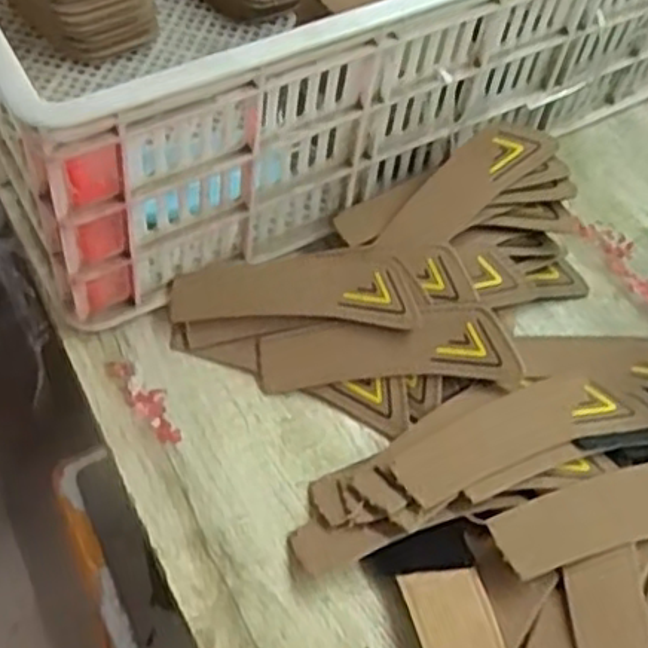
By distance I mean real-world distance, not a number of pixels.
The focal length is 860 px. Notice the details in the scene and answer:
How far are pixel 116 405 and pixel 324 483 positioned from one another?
134mm

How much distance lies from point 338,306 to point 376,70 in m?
0.15

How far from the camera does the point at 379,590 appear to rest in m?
0.47

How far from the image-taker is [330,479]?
500 millimetres

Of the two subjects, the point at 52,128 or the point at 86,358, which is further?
the point at 86,358

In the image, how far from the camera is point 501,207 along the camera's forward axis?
0.57 meters

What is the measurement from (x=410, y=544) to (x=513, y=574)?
2.08 inches

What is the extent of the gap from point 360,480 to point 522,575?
0.313 ft

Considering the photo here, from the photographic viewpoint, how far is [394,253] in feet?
1.79

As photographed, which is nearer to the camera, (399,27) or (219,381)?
(399,27)

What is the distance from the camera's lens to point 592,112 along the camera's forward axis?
712 millimetres

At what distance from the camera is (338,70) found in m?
0.49

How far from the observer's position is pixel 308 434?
51.8cm

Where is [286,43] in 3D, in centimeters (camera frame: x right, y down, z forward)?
(-2.0, -14.8, 43.7)

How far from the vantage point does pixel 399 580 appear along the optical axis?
18.09 inches

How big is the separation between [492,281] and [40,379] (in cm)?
56.8

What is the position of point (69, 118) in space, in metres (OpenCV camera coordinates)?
(-0.119, -0.096, 0.387)

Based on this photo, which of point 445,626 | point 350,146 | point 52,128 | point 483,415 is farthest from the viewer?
point 350,146

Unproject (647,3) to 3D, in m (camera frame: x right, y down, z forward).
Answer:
(0.245, -0.242, 0.632)

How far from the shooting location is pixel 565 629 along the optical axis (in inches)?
17.22

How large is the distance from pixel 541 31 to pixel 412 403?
0.27m

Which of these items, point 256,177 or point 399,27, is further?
point 256,177

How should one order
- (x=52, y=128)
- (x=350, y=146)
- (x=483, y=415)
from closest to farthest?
(x=52, y=128)
(x=483, y=415)
(x=350, y=146)
